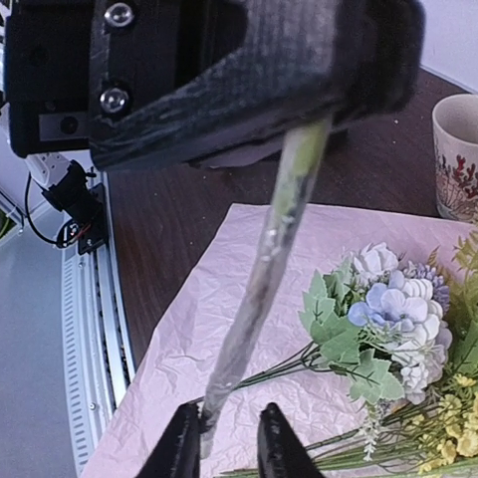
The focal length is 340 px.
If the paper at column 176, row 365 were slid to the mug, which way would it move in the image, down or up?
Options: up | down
up
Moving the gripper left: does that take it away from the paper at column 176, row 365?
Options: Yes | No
No
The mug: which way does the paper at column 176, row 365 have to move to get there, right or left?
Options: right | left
right
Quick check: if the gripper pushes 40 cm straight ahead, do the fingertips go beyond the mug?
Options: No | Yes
Yes
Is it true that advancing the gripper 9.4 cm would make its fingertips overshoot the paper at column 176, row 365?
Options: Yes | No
No
